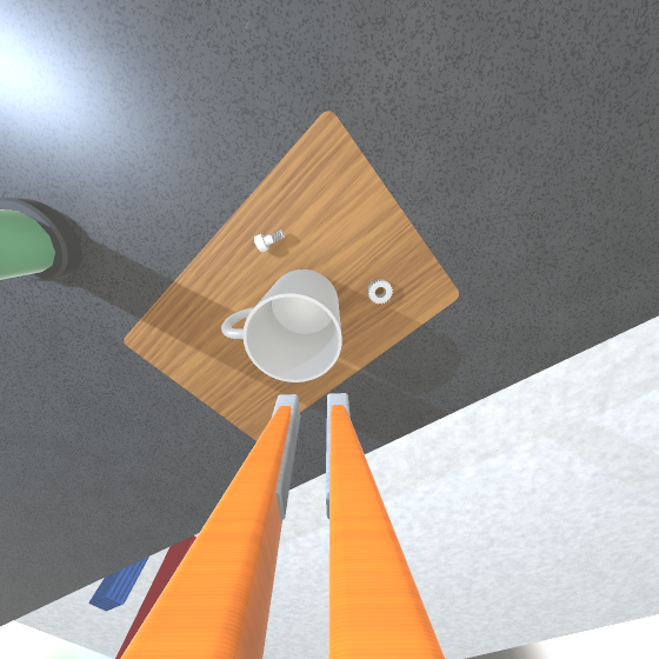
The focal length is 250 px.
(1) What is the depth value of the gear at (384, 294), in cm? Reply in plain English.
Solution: The gear at (384, 294) has a depth from the camera of 31.8 centimetres.
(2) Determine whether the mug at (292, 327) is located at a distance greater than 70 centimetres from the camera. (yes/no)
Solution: No
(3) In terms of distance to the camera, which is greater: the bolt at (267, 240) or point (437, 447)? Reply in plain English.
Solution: Measured from the camera, the farther of the bolt at (267, 240) and point (437, 447) is point (437, 447).
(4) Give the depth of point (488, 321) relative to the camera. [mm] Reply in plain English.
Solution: The range from the camera to point (488, 321) is 343 millimetres.
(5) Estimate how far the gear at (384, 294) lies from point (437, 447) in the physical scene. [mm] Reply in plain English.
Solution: The 3D distance between point (437, 447) and the gear at (384, 294) comes to 1513 millimetres.
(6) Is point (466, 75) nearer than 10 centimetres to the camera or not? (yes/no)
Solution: No
